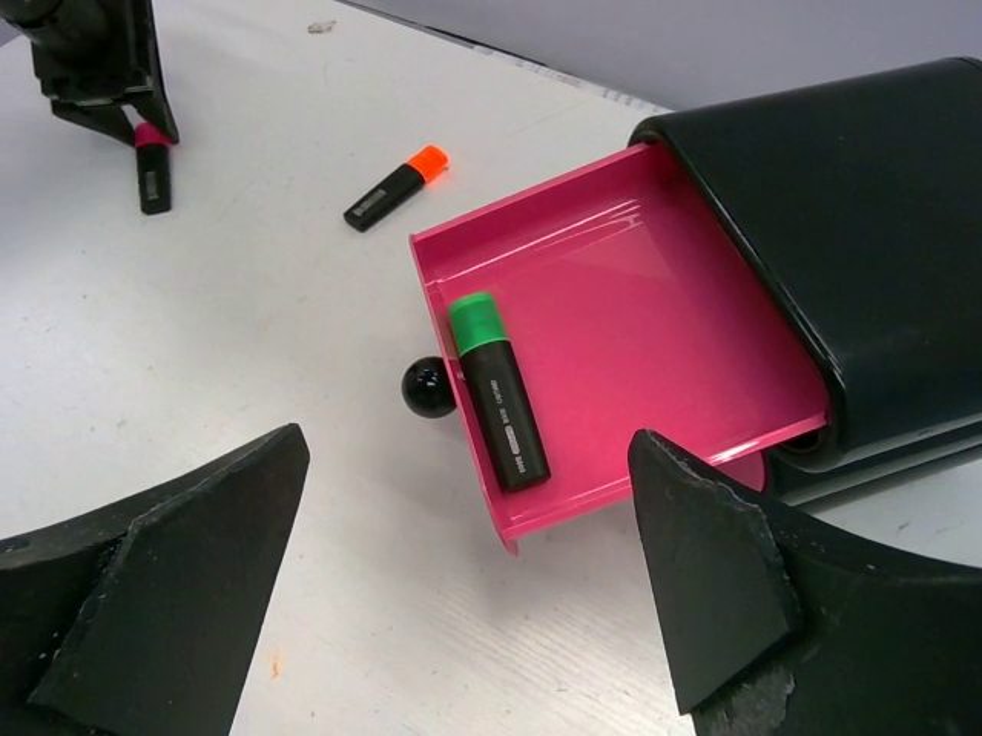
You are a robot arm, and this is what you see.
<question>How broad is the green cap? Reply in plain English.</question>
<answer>Maybe 25mm.</answer>
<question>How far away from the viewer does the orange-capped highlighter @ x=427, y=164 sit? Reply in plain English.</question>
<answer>That's 520mm.</answer>
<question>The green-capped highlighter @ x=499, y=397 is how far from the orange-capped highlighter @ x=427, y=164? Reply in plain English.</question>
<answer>About 306mm, straight-line.</answer>
